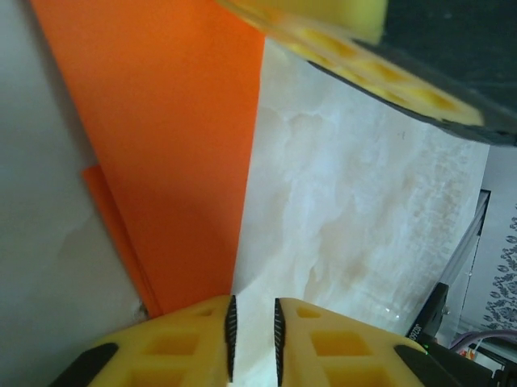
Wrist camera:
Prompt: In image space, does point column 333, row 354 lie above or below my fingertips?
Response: below

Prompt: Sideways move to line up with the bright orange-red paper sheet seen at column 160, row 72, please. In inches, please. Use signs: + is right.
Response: -0.8

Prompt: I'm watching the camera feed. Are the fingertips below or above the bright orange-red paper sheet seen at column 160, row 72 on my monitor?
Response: below

